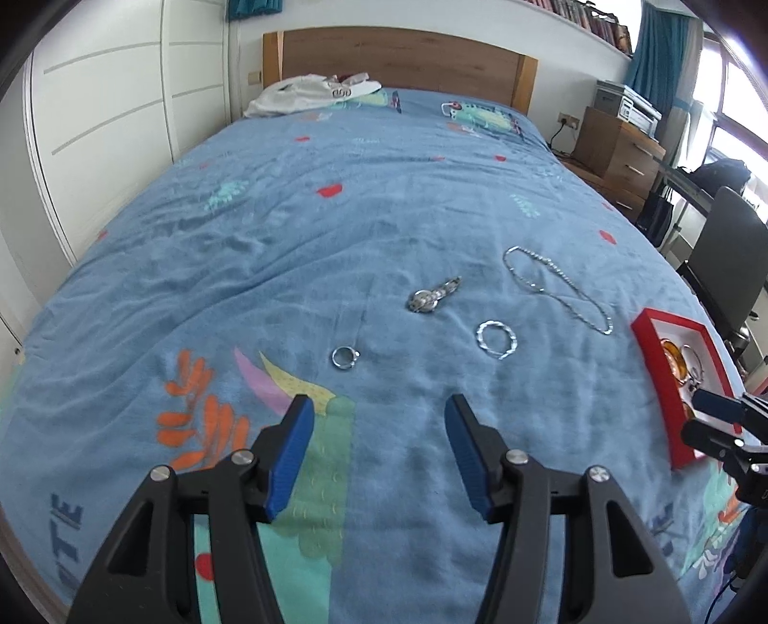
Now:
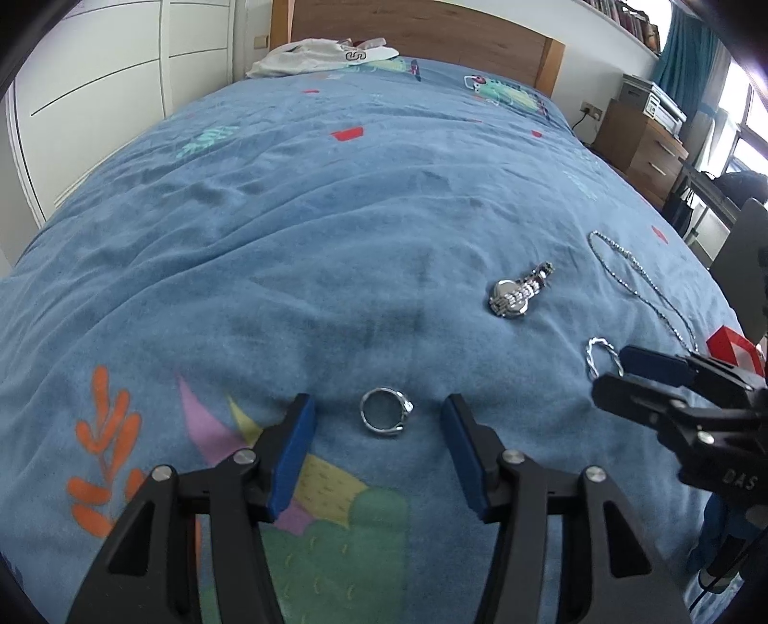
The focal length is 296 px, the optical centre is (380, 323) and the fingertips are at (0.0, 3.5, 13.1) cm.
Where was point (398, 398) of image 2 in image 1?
[351, 351]
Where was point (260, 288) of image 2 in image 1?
[280, 303]
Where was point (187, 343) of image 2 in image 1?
[241, 331]
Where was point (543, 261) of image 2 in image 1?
[455, 275]
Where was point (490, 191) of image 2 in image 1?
[427, 229]
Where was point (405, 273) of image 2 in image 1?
[358, 291]
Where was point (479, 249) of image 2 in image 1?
[407, 273]
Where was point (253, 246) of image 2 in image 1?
[274, 281]
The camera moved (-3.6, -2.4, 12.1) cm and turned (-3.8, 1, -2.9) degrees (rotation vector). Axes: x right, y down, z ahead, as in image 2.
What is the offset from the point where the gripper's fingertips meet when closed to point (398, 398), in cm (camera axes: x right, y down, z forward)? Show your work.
Same point in image 1: (351, 351)
Lens distortion: small
Corrected for the turn = (351, 351) rotated by (3.8, -1, 2.9) degrees = (345, 330)
Shift in y = 330 − 398 = -68 px
Pixels from centre = 330 − 323 = 7 px
Depth = (focal length × move down − pixels from centre × move ahead) / shift = (296 × (-2.4) − 7 × 12.1) / (-68) = (-710.4 − 84.7) / (-68) = -795.1 / (-68) = 11.7 cm
Right of the camera = (x − centre x) × depth / focal length = (398 − 380) × 11.7 / 296 = 0.7 cm
Down from the camera = (y − centre y) × depth / focal length = (398 − 323) × 11.7 / 296 = 3.0 cm
From the fingertips = (right, down, depth) − fingertips = (0.7, 3.0, 11.7) − (0.0, 3.5, 13.1) = (0.7, -0.5, -1.4) cm
Between the fingers? yes
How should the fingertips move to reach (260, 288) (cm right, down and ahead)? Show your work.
Same point in image 1: (280, 303)
Lens distortion: small
Corrected for the turn = (280, 303) rotated by (3.8, -1, 2.9) degrees = (275, 278)
Shift in x = 275 − 260 = 15 px
Pixels from centre = 275 − 380 = -105 px
Depth = (focal length × move right − pixels from centre × move ahead) / shift = (296 × (-3.6) − (-105) × 12.1) / 15 = (-1065.6 − (-1270.5)) / 15 = 204.9 / 15 = 13.7 cm
Right of the camera ≈ -6.0 cm
Down from the camera ≈ -1.8 cm
From the fingertips = (right, down, depth) − fingertips = (-6.0, -1.8, 13.7) − (0.0, 3.5, 13.1) = (-6.0, -5.3, 0.6) cm
Between the fingers? no
